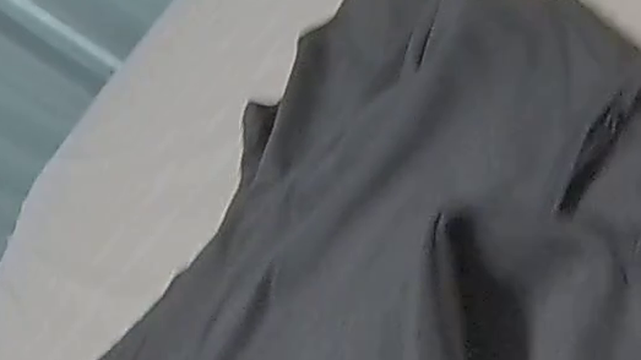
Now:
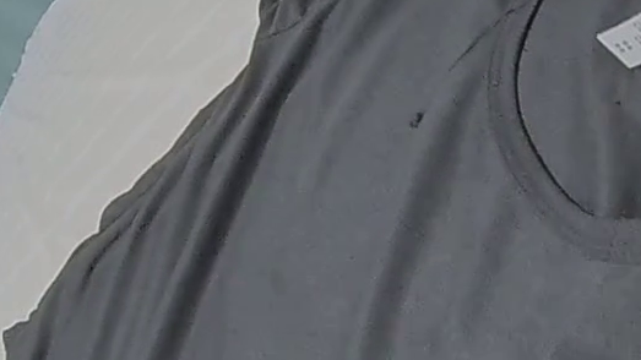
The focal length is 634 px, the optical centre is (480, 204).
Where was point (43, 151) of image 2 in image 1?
[12, 346]
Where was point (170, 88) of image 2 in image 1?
[115, 318]
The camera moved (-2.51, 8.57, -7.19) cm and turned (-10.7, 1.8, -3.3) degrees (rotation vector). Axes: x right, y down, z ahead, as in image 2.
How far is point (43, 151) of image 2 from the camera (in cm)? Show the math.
Same point in image 1: (12, 346)
Lens distortion: too large to triangulate
Depth by eye ≈ 71.9 cm
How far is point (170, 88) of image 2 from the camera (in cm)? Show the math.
Same point in image 1: (115, 318)
Lens distortion: too large to triangulate
Depth by eye ≈ 49.4 cm
